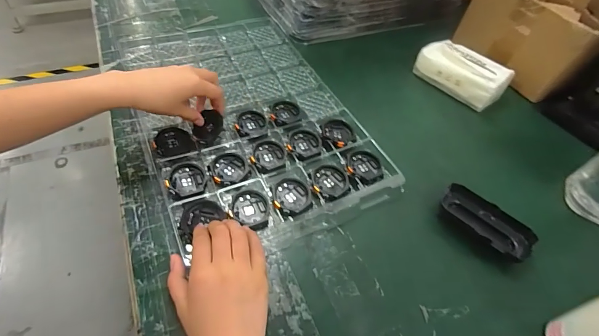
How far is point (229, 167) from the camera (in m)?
0.46
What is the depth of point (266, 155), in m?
0.48
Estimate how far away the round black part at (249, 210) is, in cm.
42.6
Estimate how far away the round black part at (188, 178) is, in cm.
44.5
